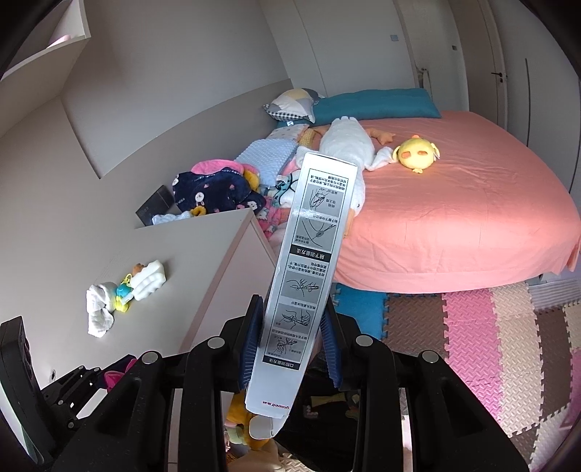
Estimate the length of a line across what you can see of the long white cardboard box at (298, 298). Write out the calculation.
Actual size ≈ 2.7 cm
Edges: (269, 291), (325, 305)
Size in pixels = √((325 − 269)² + (305 − 291)²) = 58 px
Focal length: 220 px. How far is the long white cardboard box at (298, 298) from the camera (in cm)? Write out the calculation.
Depth = focal length × actual size / size in pixels = 220 × 2.7 / 58 = 10.2 cm
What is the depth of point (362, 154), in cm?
90.3
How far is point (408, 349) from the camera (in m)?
0.76
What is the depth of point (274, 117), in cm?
165.5
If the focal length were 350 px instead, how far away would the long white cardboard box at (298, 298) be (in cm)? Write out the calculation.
Depth = focal length × actual size / size in pixels = 350 × 2.7 / 58 = 16.3 cm
